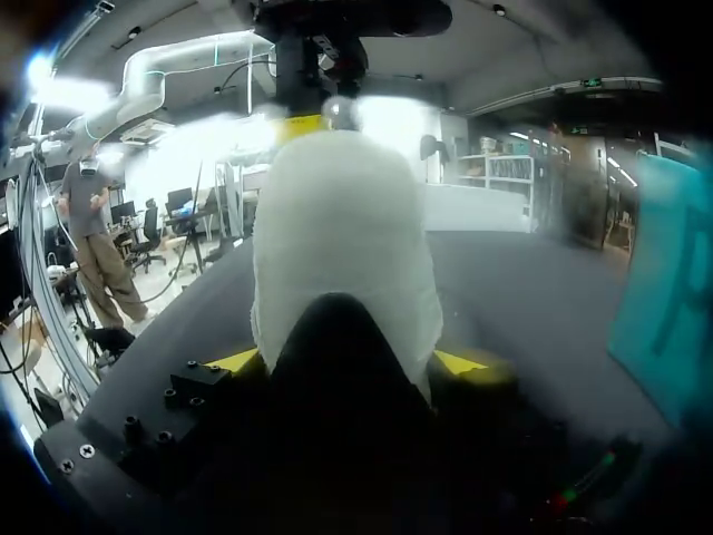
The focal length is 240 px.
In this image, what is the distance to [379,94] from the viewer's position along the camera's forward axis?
3.693m

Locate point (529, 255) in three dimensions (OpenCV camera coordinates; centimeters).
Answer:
(29.9, -2.4, 30.3)

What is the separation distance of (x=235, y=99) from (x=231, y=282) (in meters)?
4.988

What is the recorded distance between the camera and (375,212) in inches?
3.07

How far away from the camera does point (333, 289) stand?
3.22 inches

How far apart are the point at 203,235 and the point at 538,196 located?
5.394 metres

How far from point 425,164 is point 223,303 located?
5015 millimetres

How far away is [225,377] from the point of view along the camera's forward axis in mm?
76

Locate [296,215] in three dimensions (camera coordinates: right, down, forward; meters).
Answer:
(-0.018, -0.019, 0.079)

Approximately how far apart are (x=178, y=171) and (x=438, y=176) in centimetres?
546.9

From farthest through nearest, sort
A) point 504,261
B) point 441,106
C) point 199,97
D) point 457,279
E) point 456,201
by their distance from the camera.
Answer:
point 441,106
point 199,97
point 456,201
point 504,261
point 457,279

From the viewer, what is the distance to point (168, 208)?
3.598 metres

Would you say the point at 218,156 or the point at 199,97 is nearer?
the point at 218,156

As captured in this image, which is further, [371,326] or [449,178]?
[449,178]

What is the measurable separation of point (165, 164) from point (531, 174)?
6573mm

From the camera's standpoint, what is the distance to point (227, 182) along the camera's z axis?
6.087 ft

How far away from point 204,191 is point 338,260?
209.64 inches

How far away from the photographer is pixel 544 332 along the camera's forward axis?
135 mm

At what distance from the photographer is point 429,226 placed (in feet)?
1.548

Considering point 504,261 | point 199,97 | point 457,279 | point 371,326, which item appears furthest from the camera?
point 199,97

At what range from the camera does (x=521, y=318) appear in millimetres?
158

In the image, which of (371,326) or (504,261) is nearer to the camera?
(371,326)

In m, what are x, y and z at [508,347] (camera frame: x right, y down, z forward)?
(0.112, 0.054, 0.130)
